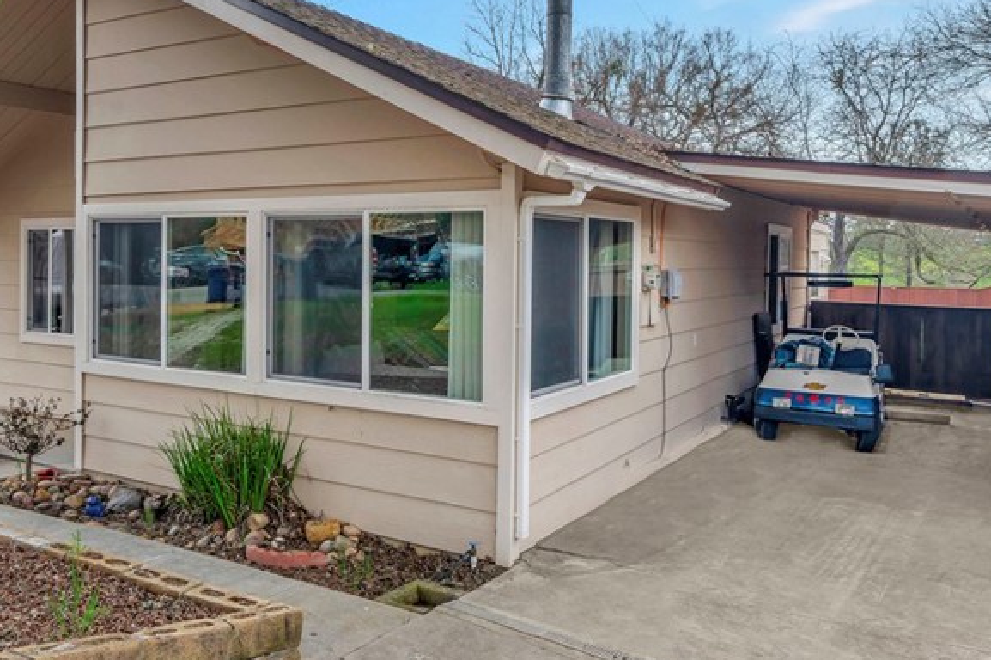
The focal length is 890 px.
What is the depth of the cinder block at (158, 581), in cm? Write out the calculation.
Endpoints: (121, 569), (193, 590)
Actual size ≈ 35.4 cm
Apparent size = √((193 - 121)² + (590 - 569)²) = 75 px
Distance = focal length × actual size / apparent size = 890 × 35.4 / 75 = 420.1 cm
